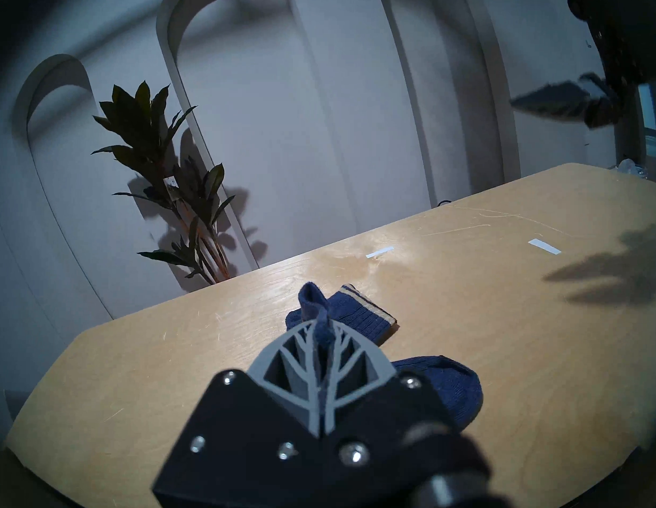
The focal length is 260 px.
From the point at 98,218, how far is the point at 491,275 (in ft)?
7.363

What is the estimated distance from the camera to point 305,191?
1789 mm

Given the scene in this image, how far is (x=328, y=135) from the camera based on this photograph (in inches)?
66.04

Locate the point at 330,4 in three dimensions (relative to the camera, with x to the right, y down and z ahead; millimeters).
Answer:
(17, -1422, 1248)

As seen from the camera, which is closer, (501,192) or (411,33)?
(501,192)

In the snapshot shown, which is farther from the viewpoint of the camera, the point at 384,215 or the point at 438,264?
the point at 384,215

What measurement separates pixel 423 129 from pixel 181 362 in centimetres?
197.5

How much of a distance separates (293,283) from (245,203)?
1503 mm

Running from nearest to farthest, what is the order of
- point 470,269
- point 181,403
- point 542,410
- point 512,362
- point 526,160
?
point 542,410 → point 512,362 → point 181,403 → point 470,269 → point 526,160

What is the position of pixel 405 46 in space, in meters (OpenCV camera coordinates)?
(0.518, -1.391, 1.549)

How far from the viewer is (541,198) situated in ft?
1.299

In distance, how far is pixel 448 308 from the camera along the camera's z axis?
0.252 metres

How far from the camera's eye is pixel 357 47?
1360mm

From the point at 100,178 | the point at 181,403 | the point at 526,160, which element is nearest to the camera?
the point at 181,403

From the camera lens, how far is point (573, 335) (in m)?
0.172

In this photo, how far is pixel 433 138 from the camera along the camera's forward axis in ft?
5.878

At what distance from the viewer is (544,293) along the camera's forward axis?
0.222 metres

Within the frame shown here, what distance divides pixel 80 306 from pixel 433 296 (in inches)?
93.17

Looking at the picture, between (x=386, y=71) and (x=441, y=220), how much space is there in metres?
1.438

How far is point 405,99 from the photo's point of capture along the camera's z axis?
4.939 feet

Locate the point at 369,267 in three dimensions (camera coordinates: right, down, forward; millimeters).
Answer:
(59, 20, 373)

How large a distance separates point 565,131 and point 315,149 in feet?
6.701
